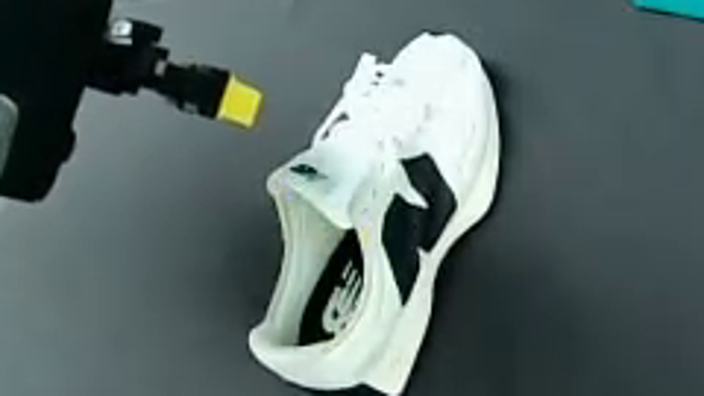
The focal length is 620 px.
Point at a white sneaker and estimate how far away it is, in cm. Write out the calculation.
Pixel: (397, 174)
Edges: (283, 168), (450, 247)
Size in pixels = √((450 - 283)² + (247 - 168)²) = 185 px
True size ≈ 13.3 cm
Distance = focal length × true size / size in pixels = 620 × 13.3 / 185 = 44.6 cm
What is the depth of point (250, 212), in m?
0.598
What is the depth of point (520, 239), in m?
0.432
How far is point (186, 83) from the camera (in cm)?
32.2
